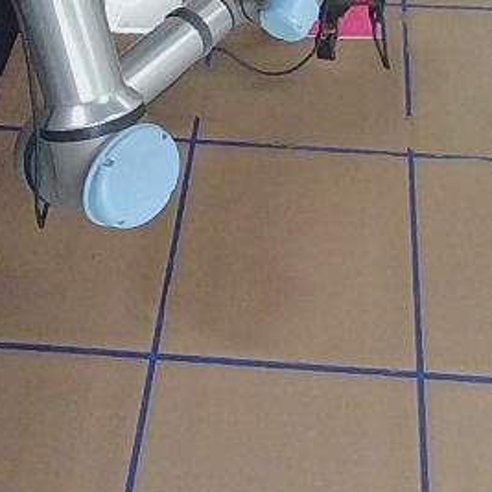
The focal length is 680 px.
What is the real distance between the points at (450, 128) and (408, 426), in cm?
55.5
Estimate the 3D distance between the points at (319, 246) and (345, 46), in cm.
46.7
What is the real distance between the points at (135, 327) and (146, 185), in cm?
40.0
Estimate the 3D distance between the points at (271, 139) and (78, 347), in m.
0.491
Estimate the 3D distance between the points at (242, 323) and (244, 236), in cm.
15.2
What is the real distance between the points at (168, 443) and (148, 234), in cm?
34.2
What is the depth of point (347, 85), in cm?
133.8
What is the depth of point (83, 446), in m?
0.949
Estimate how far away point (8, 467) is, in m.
0.935
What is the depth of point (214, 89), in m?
1.333
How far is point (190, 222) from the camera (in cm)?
115.8
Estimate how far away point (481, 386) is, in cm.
99.8
